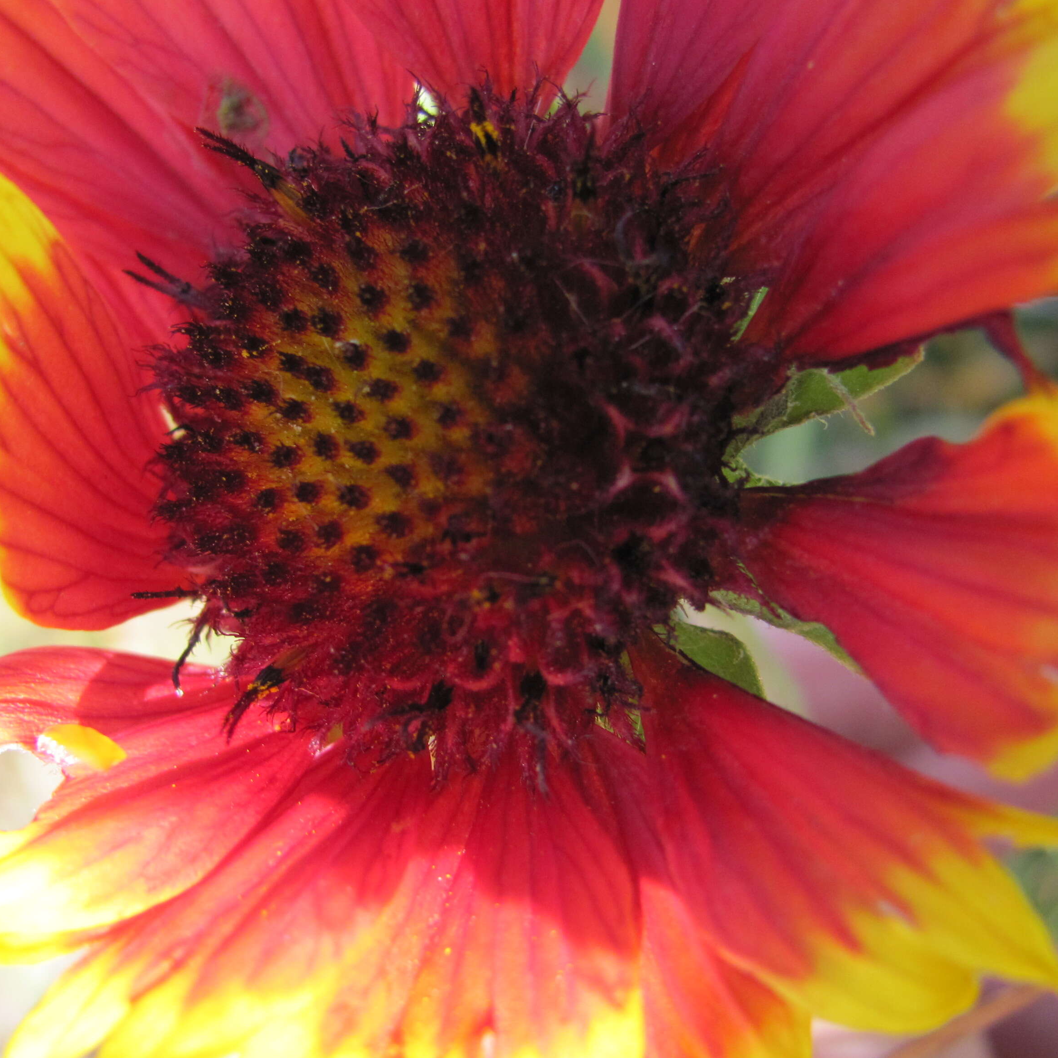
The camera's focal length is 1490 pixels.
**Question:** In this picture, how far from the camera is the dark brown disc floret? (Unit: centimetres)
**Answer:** around 7.4 cm

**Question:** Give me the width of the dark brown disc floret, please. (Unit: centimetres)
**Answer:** around 3.0 cm

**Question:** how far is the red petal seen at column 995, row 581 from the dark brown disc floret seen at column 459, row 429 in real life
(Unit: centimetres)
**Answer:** around 2.6 cm

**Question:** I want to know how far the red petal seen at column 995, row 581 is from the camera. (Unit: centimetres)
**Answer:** around 6.2 cm

